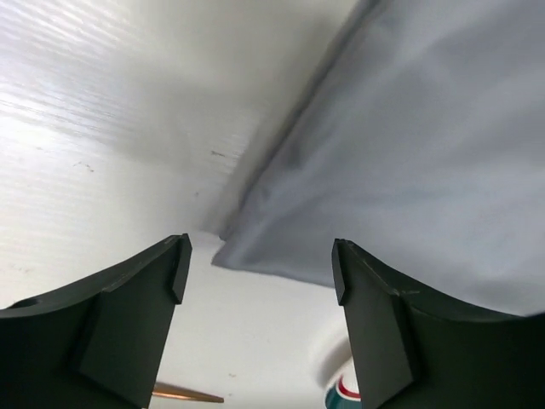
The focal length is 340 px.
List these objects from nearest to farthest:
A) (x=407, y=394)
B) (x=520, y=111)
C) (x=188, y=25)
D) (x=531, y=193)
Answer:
(x=407, y=394) < (x=188, y=25) < (x=520, y=111) < (x=531, y=193)

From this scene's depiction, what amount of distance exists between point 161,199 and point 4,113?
0.240 feet

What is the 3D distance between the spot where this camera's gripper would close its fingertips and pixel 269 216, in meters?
0.03

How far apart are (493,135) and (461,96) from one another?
0.127 ft

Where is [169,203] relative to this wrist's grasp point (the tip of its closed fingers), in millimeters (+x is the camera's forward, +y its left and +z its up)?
(27, 49, 19)

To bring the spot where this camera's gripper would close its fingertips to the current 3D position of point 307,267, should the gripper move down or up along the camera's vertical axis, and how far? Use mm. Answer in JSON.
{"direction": "down", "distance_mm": 21}

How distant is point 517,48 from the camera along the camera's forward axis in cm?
15.9

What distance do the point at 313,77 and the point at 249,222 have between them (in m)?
0.08

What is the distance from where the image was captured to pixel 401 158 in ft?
0.60

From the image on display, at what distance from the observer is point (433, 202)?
0.692 ft

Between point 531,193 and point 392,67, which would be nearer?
point 392,67

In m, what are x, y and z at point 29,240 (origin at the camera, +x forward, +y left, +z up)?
(0.172, 0.127, -0.017)

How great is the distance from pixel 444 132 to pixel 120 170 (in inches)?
6.64

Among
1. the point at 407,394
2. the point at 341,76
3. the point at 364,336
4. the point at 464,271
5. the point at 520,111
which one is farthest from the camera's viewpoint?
the point at 464,271

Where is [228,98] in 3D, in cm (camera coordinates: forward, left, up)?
(14.9, 2.0, 4.9)

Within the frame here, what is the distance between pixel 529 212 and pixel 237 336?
0.24m

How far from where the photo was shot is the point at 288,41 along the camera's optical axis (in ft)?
0.46

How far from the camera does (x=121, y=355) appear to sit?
0.301 ft

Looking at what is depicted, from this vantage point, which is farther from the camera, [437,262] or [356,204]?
[437,262]

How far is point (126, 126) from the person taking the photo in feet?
0.48

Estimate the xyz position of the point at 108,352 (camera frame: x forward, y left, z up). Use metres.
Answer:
(0.085, 0.042, -0.037)

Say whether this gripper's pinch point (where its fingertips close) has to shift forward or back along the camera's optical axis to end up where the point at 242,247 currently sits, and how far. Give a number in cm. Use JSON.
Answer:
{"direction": "forward", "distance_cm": 3.6}

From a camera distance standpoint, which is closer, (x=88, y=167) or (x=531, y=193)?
(x=88, y=167)

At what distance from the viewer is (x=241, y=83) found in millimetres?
146

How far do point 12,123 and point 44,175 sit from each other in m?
0.03

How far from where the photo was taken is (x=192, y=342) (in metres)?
0.26

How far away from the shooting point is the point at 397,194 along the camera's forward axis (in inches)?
7.84
